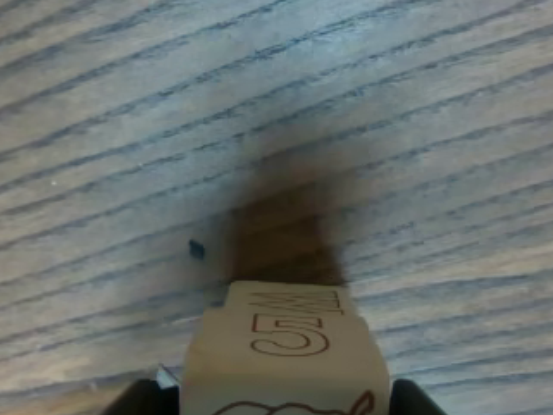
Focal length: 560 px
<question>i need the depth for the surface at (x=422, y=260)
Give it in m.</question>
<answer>approx. 0.139 m</answer>
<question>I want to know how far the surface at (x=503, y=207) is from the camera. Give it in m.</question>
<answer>approx. 0.137 m</answer>
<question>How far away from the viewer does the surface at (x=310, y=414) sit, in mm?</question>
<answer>approx. 79 mm</answer>
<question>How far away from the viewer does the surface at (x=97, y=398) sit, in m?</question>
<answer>approx. 0.144 m</answer>
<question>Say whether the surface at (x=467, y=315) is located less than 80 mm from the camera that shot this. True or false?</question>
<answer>false</answer>
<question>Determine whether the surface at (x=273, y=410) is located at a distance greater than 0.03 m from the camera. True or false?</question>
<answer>true</answer>
